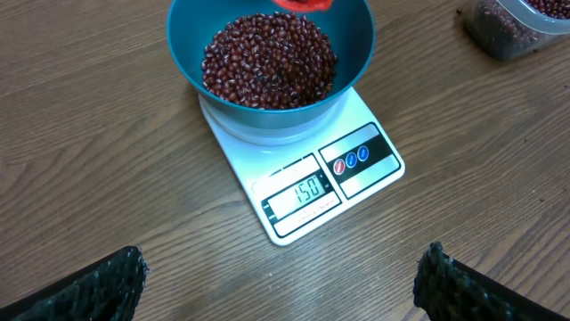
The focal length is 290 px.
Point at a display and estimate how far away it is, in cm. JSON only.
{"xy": [307, 190], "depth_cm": 26.9}
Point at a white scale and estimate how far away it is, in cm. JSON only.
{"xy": [312, 166], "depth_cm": 27.5}
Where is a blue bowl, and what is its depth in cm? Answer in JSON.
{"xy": [199, 18], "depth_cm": 25.8}
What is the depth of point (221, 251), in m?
0.262
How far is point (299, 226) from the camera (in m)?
0.259
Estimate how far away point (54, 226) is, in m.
0.262
